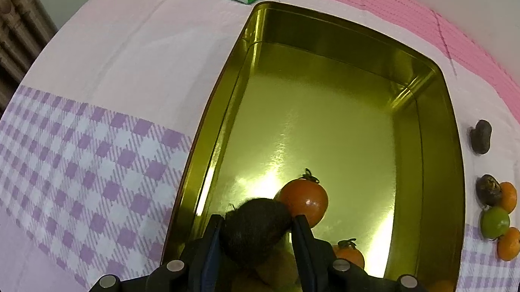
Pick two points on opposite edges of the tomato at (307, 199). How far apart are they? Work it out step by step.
True span ≈ 3.0 cm
Endpoints: (289, 181), (323, 216)
Span in the image = √((323 − 289)² + (216 − 181)²) = 49 px
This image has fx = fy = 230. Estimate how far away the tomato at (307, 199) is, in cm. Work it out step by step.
Distance = focal length × true span ÷ span in the image = 230 × 3.0 ÷ 49 = 14.1 cm
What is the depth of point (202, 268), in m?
0.08
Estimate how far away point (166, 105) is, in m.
0.17
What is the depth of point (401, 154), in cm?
17.0
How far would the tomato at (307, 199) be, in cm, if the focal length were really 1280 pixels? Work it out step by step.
Distance = focal length × true span ÷ span in the image = 1280 × 3.0 ÷ 49 = 78.4 cm
